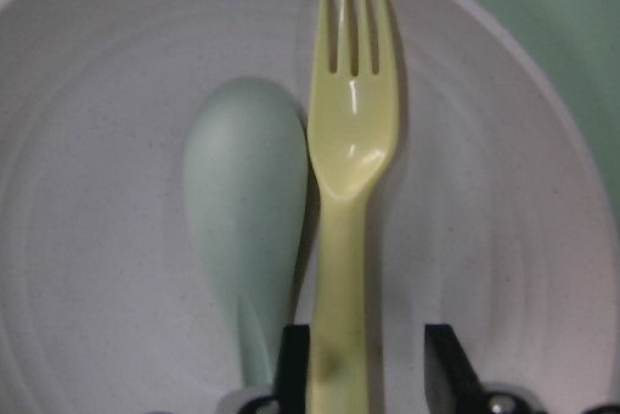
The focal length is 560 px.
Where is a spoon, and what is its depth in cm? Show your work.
Pixel: (244, 155)
Endpoints: (245, 78), (245, 385)
Size in pixels = 385 − 78 = 307 px
True size ≈ 9.0 cm
Depth = focal length × true size ÷ size in pixels = 560 × 9.0 ÷ 307 = 16.4 cm
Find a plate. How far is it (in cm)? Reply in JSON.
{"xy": [77, 324], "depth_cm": 17.8}
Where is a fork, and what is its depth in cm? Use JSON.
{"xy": [353, 102], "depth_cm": 15.3}
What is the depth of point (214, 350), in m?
0.17
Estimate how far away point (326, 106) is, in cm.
15.4
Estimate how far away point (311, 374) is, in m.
0.16
